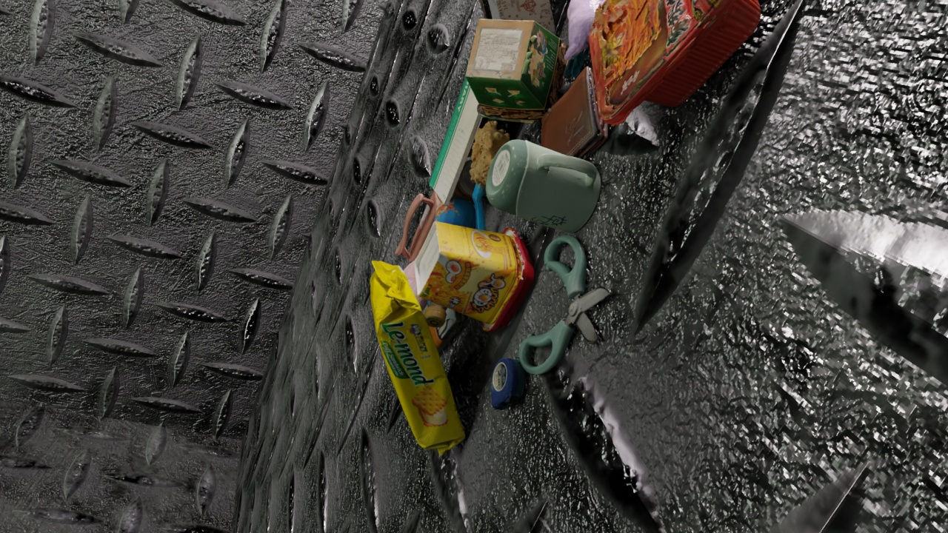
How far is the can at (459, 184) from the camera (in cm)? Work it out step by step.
Edges: (433, 190), (470, 160)
Physical size across the line of sight ~ 7.6 cm
Size in the image = sqrt((470 - 433)**2 + (190 - 160)**2) = 48 px
Focal length ~ 680 px
Depth = focal length * physical size / size in the image = 680 * 7.6 / 48 = 107.7 cm
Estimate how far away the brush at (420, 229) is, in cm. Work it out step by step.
Edges: (435, 191), (404, 257)
Physical size across the line of sight ~ 13.1 cm
Size in the image = sqrt((435 - 404)**2 + (257 - 191)**2) = 73 px
Depth = focal length * physical size / size in the image = 680 * 13.1 / 73 = 122.0 cm
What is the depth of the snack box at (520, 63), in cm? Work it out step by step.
Edges: (514, 20), (514, 120)
Physical size across the line of sight ~ 13.0 cm
Size in the image = 120 - 20 = 100 px
Depth = focal length * physical size / size in the image = 680 * 13.0 / 100 = 88.4 cm
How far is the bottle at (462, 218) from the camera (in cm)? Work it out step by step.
Edges: (458, 197), (443, 325)
Physical size across the line of sight ~ 19.3 cm
Size in the image = sqrt((458 - 443)**2 + (325 - 197)**2) = 129 px
Depth = focal length * physical size / size in the image = 680 * 19.3 / 129 = 101.7 cm
